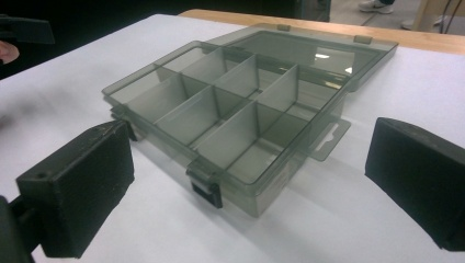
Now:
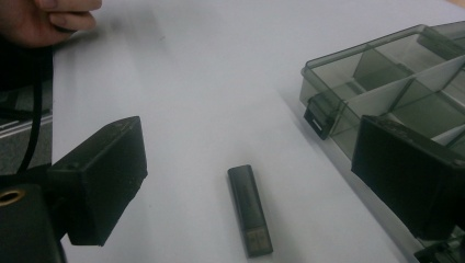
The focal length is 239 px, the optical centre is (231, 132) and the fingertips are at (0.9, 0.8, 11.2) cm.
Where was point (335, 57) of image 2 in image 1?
[129, 80]
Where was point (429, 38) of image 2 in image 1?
[210, 50]
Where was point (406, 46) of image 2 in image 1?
[192, 59]
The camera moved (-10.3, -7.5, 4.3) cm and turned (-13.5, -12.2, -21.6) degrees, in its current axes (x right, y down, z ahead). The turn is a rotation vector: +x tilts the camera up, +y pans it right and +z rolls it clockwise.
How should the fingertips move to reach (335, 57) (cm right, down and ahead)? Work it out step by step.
Same point in image 1: (129, 80)
Lens distortion: small
Without the rotation = (129, 80) rotated by (13.5, 12.2, 21.6) degrees = (215, -4)
Parallax in x = 215 - 335 = -120 px
Pixels from centre = 215 - 231 = -16 px
Depth = (focal length · move right - pixels from centre · move ahead) / parallax = (239 · (-10.3) - (-16) · 4.3) / (-120) = (-2461.7 - (-68.8)) / (-120) = -2392.9 / (-120) = 19.9 cm
Right of the camera = (x - centre x) · depth / focal length = (335 - 231) · 19.9 / 239 = 8.7 cm
Down from the camera = (y - centre y) · depth / focal length = (57 - 132) · 19.9 / 239 = -6.2 cm
From the fingertips = (right, down, depth) - fingertips = (8.7, -6.2, 19.9) - (0.9, 0.8, 11.2) = (7.8, -7.0, 8.7) cm
Would closing now pinch that exact spot? no
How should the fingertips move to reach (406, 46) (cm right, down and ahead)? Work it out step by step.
Same point in image 1: (192, 59)
Lens distortion: small
Without the rotation = (192, 59) rotated by (13.5, 12.2, 21.6) degrees = (285, -8)
Parallax in x = 285 - 406 = -121 px
Pixels from centre = 285 - 231 = 54 px
Depth = (focal length · move right - pixels from centre · move ahead) / parallax = (239 · (-10.3) - 54 · 4.3) / (-121) = (-2461.7 - 232.2) / (-121) = -2693.9 / (-121) = 22.3 cm
Right of the camera ≈ 16.5 cm
Down from the camera ≈ -8.1 cm
From the fingertips = (right, down, depth) - fingertips = (16.5, -8.1, 22.3) - (0.9, 0.8, 11.2) = (15.6, -8.9, 11.1) cm
Would closing now pinch that exact spot? no
